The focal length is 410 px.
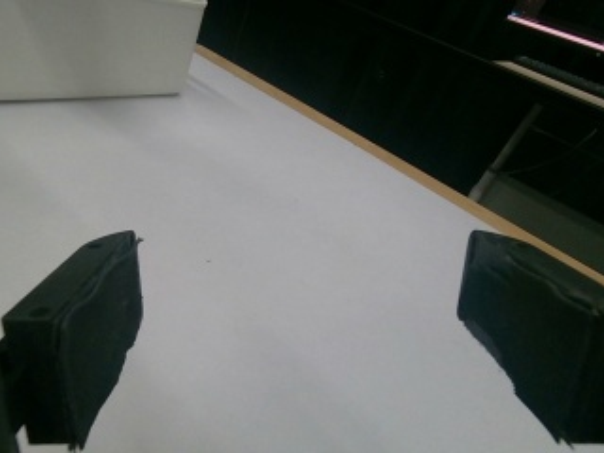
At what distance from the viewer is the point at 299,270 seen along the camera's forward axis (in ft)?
0.864

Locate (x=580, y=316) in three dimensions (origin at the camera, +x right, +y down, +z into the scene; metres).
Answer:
(0.044, 0.014, 0.070)

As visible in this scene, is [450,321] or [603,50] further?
[603,50]

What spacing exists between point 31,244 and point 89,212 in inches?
1.63

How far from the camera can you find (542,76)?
4.194 ft

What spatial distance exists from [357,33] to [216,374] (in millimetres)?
1485

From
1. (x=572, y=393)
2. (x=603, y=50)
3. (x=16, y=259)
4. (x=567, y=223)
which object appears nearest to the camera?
(x=572, y=393)

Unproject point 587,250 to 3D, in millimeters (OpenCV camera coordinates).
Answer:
(1005, 83, 1543)

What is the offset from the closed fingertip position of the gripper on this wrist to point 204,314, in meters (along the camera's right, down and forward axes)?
(-0.048, 0.039, 0.095)

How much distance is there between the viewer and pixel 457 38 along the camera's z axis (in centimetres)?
186.6

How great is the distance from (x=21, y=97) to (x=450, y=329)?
0.360 m

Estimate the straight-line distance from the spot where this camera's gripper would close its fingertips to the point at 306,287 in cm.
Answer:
14.5

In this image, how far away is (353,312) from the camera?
251mm

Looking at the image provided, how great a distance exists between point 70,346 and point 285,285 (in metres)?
0.189

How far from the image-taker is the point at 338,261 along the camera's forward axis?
28.8 cm

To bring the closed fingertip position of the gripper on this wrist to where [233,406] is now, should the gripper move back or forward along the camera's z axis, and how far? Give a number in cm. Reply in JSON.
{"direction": "forward", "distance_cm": 6.1}

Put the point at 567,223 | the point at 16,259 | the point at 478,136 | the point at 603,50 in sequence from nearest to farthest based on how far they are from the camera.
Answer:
the point at 16,259, the point at 603,50, the point at 567,223, the point at 478,136

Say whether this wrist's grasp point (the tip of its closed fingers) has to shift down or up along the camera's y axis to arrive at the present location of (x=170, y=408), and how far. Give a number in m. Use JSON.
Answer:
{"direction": "down", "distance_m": 0.068}

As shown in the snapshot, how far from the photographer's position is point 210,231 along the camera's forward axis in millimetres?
264

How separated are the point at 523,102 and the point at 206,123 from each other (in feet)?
4.744

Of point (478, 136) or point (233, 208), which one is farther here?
point (478, 136)

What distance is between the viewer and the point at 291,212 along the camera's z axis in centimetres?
31.8

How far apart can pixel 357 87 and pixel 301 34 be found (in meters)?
0.278

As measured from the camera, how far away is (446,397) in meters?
0.223

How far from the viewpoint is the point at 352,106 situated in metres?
1.551

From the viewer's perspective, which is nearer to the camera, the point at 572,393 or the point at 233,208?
the point at 572,393

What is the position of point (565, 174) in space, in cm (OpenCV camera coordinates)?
(104.1, -20.7, 172.9)
